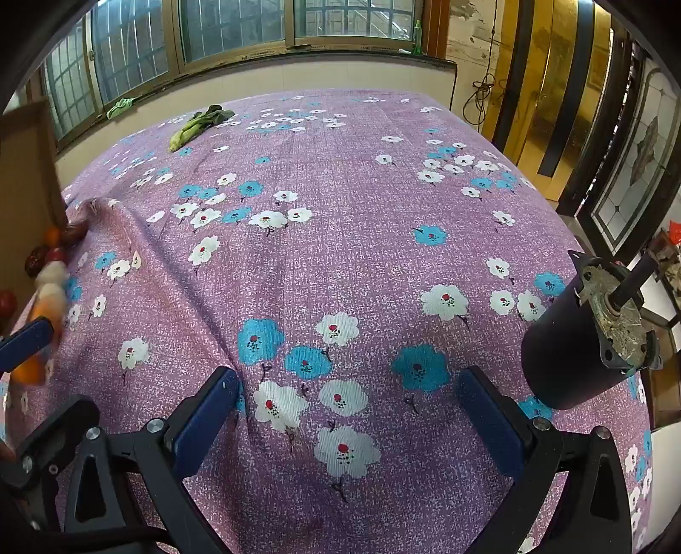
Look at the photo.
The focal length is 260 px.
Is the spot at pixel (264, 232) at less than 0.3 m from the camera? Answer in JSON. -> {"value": true}
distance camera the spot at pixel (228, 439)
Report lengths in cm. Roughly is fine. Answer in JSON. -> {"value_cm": 9}
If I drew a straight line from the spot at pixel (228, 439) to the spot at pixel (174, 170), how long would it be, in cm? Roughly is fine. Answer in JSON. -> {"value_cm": 31}
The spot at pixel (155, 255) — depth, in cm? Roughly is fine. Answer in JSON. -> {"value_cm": 16}
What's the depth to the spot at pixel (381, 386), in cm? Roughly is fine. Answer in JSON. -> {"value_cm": 11}
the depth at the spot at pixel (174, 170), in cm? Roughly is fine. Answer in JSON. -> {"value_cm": 25}
